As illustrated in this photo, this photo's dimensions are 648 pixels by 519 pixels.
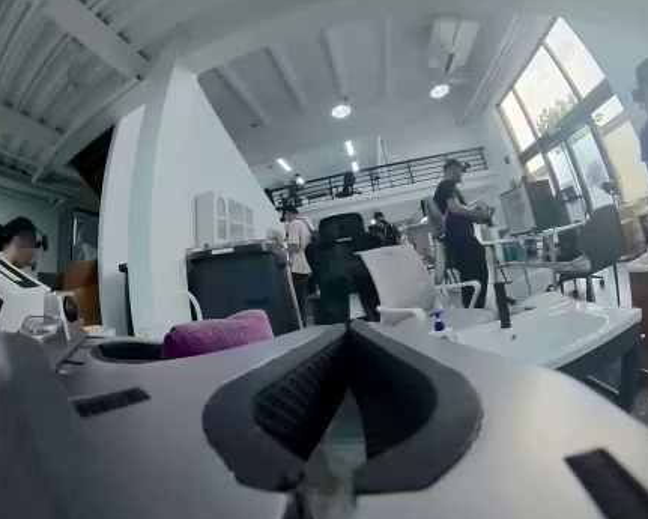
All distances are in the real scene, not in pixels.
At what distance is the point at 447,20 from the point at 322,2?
4182 millimetres

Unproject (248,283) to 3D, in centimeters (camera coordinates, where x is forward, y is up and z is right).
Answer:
(127.1, -14.0, -41.7)

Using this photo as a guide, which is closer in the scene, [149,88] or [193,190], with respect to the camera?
[149,88]

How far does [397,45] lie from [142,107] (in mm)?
5276

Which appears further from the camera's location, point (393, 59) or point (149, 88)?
point (393, 59)

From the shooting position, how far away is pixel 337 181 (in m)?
6.204

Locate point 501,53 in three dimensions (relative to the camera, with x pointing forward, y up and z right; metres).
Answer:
(2.525, 3.924, 3.522)

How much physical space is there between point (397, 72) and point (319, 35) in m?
2.207

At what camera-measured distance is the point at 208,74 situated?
391.5 centimetres

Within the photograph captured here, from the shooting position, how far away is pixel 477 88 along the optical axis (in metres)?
3.799

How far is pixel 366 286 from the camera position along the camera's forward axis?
1449mm

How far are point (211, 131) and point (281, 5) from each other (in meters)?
2.333

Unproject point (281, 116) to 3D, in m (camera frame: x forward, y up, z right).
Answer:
(5.785, 4.112, -1.322)

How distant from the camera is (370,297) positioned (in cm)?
146.0

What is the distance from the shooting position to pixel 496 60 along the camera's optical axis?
2745mm

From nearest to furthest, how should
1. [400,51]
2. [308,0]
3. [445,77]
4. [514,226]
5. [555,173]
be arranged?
1. [308,0]
2. [514,226]
3. [555,173]
4. [400,51]
5. [445,77]

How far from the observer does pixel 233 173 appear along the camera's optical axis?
3.284 m

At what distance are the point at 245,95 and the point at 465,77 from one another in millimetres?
5737

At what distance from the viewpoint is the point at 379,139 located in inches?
230.05

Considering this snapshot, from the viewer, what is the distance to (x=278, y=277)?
1377 millimetres

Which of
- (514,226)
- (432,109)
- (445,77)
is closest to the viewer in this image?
(514,226)

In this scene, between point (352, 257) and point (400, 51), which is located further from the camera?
point (400, 51)

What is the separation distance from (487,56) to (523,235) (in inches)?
182.42
